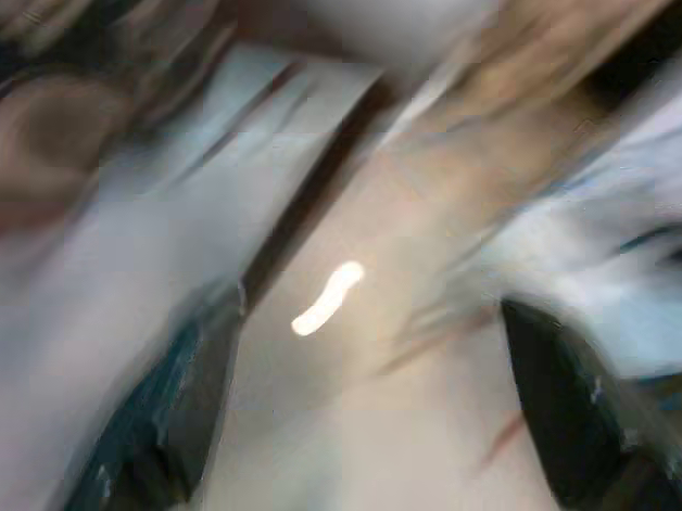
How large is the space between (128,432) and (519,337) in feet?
0.275

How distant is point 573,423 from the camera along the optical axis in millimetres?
79

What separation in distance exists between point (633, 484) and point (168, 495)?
2.82 inches

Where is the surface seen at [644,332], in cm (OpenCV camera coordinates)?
(59.3, 15.0, 85.1)

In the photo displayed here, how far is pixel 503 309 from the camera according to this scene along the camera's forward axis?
0.125m

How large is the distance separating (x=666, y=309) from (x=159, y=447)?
1.091 m

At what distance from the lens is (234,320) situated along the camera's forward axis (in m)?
0.113

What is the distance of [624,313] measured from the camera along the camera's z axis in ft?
2.825

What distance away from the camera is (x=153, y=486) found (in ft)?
0.227

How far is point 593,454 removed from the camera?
0.239ft

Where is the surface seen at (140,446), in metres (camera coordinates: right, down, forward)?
(-0.030, 0.029, 0.066)

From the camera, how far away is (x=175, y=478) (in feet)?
0.235

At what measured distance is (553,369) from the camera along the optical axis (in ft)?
0.276

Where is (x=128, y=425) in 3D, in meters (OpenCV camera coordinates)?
(-0.033, 0.027, 0.070)

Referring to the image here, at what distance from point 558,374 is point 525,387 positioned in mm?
25

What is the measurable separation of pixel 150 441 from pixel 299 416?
84.9 cm

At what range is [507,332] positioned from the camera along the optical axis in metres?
0.113
